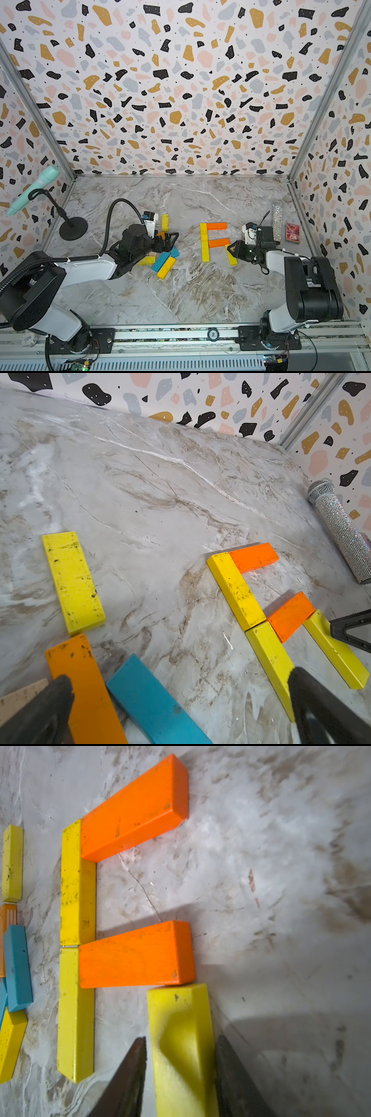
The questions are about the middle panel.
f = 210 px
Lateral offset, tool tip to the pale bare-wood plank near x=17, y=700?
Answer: Left 4 inches
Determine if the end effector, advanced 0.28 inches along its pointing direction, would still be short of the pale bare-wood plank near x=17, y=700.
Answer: Yes
